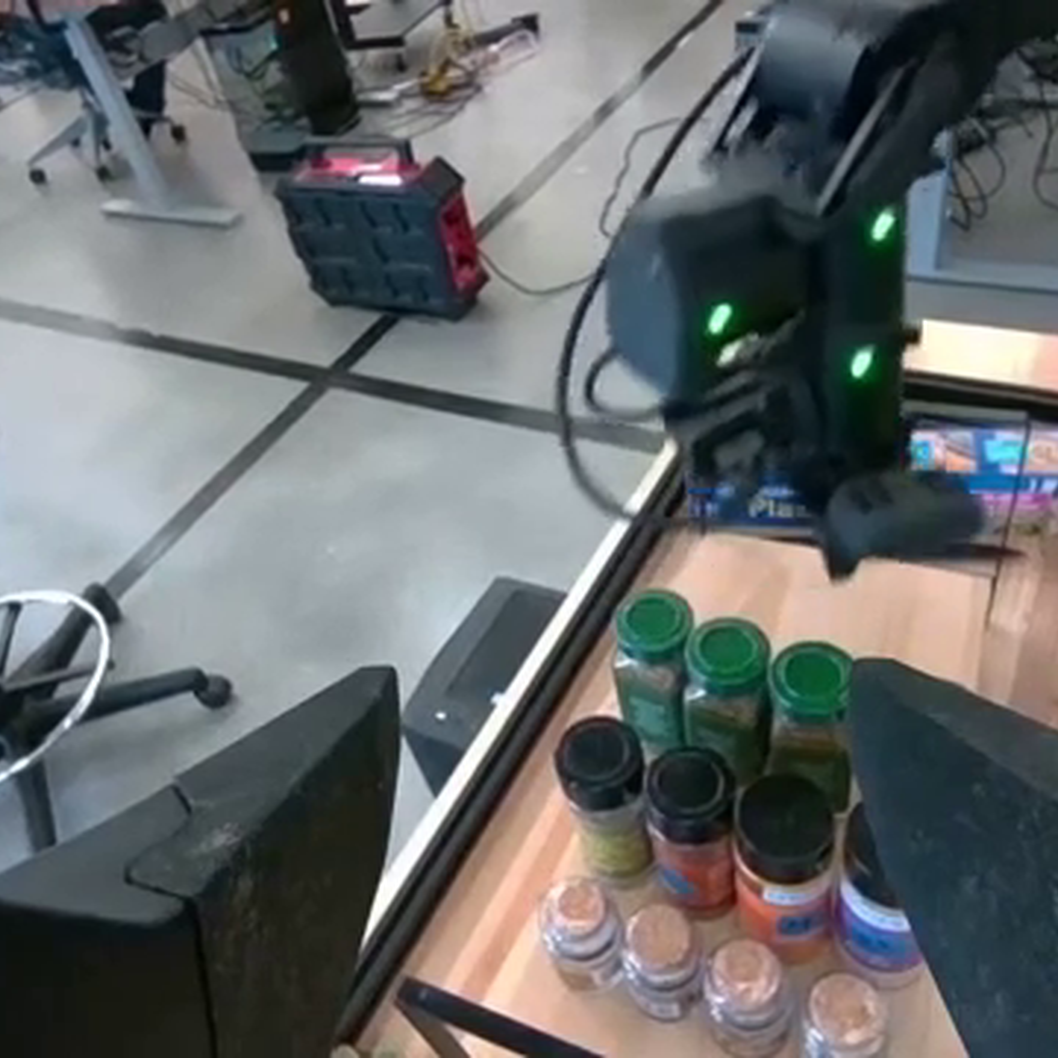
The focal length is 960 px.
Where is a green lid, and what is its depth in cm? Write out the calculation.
Location: (730, 648)
Edge pixels: (686, 653), (768, 653)
Apparent size = 768 − 686 = 82 px
True size ≈ 4.2 cm
Distance from the camera = focal length × true size / apparent size = 960 × 4.2 / 82 = 49.2 cm
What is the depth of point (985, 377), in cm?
82.6
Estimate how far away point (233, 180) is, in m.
3.663
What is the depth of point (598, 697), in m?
0.675
